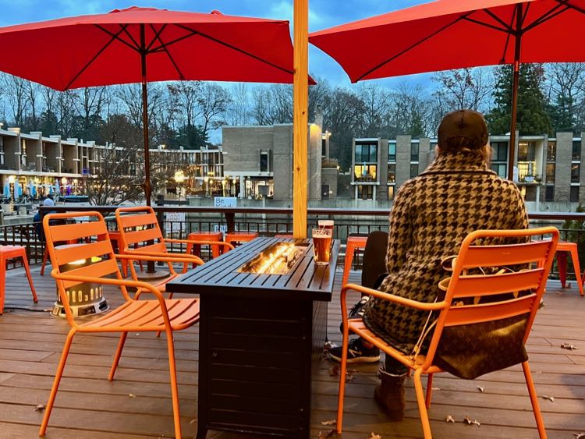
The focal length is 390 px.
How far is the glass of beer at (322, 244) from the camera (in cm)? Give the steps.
Endpoints: (322, 228), (322, 265)
Real span ≈ 18.2 cm
Span in the image = 265 - 228 = 37 px
Depth = focal length × real span / span in the image = 390 × 18.2 / 37 = 191.8 cm
